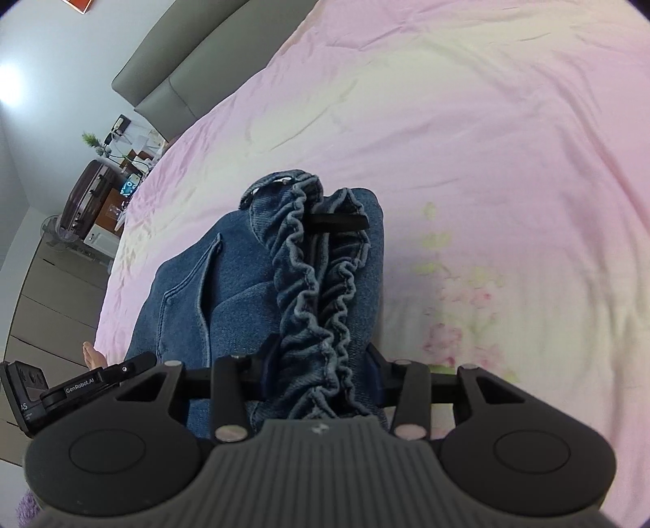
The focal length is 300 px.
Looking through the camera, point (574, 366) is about 15.7 centimetres away.
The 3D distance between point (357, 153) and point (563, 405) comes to 37.0 centimetres.
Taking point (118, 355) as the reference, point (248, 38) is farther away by 15.1 centimetres.
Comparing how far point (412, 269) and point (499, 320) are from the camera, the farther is point (412, 269).
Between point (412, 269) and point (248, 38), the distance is 102.0 centimetres.
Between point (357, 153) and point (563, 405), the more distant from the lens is point (357, 153).
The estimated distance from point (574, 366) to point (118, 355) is 88.0 centimetres.
